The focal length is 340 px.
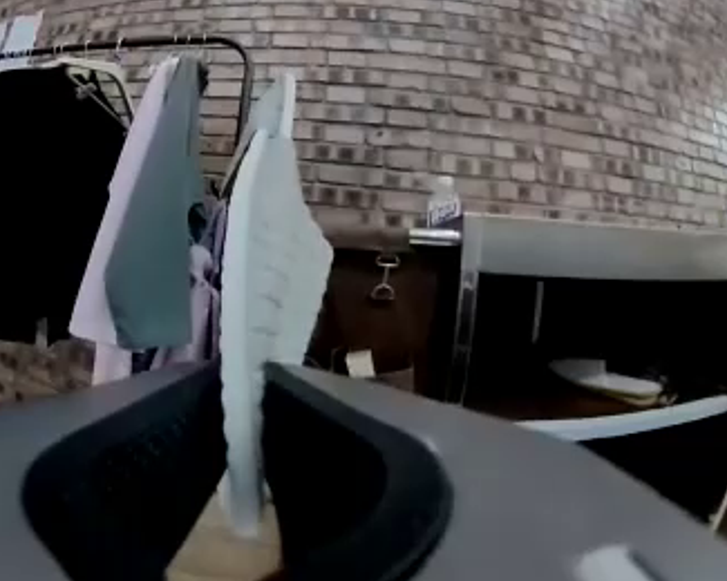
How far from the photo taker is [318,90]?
857mm

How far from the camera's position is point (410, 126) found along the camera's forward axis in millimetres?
906

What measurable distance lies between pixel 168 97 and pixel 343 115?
1.860 ft

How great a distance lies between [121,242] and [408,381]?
442 millimetres

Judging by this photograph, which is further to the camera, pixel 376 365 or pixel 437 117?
pixel 437 117

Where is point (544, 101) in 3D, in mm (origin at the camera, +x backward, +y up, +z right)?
(-961, 541, 608)

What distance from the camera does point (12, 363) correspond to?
0.811 metres

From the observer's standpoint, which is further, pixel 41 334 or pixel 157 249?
pixel 41 334

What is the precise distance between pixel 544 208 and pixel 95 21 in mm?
1682

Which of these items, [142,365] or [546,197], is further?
[546,197]

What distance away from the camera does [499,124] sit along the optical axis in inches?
37.15

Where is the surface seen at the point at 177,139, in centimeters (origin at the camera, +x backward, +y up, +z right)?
(-42.0, 22.3, -27.6)

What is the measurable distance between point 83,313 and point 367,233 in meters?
0.441

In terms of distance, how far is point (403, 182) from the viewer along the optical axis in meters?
0.917

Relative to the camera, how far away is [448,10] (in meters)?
0.888

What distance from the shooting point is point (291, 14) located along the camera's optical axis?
815 millimetres

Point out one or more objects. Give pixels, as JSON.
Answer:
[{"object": "slipper", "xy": [262, 269]}]

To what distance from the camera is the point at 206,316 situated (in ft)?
1.899
